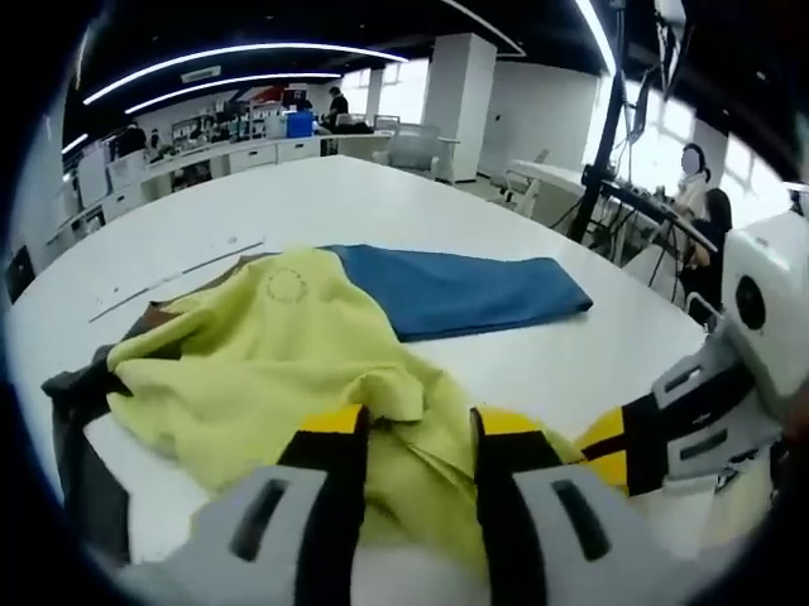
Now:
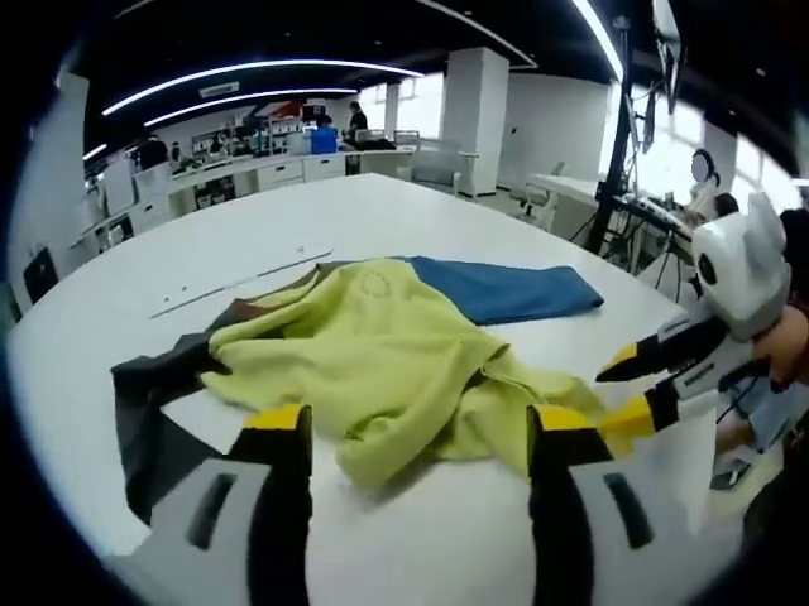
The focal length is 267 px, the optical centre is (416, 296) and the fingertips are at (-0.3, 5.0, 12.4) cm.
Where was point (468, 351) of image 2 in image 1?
[375, 393]
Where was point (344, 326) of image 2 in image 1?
[244, 340]
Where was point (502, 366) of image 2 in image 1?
[436, 406]
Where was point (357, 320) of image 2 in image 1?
[259, 332]
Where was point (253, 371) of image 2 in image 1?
[144, 398]
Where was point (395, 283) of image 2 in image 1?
[313, 283]
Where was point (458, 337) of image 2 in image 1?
[368, 367]
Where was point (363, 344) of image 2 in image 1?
[244, 371]
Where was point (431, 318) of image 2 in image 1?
[349, 332]
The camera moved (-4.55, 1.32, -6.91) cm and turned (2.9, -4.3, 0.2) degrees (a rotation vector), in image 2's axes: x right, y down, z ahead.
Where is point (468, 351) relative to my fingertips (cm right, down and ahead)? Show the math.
Match in image 1: (375, 393)
Lens distortion: small
Without the rotation = (375, 393) rotated by (-2.9, 4.3, -0.2) degrees = (395, 408)
Disparity in x = 395 - 468 = -73 px
Pixels from centre = 395 - 416 = -21 px
Depth = (focal length * move right - pixels from centre * move ahead) / disparity = (267 * (-4.55) - (-21) * (-6.91)) / (-73) = (-1214.85 - 145.11) / (-73) = -1359.96 / (-73) = 18.6 cm
Right of the camera = (x - centre x) * depth / focal length = (468 - 416) * 18.6 / 267 = 3.6 cm
Down from the camera = (y - centre y) * depth / focal length = (351 - 296) * 18.6 / 267 = 3.8 cm
Offset = (right, down, depth) - fingertips = (3.6, 3.8, 18.6) - (-0.3, 5.0, 12.4) = (3.9, -1.2, 6.2) cm
Between the fingers? no
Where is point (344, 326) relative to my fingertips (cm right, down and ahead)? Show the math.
Match in image 1: (244, 340)
Lens distortion: too large to triangulate
Depth ≈ 23.9 cm
Right of the camera ≈ -6.7 cm
Down from the camera ≈ 2.8 cm
Offset = (right, down, depth) - fingertips = (-6.7, 2.8, 23.9) - (-0.3, 5.0, 12.4) = (-6.4, -2.2, 11.5) cm
Between the fingers? no
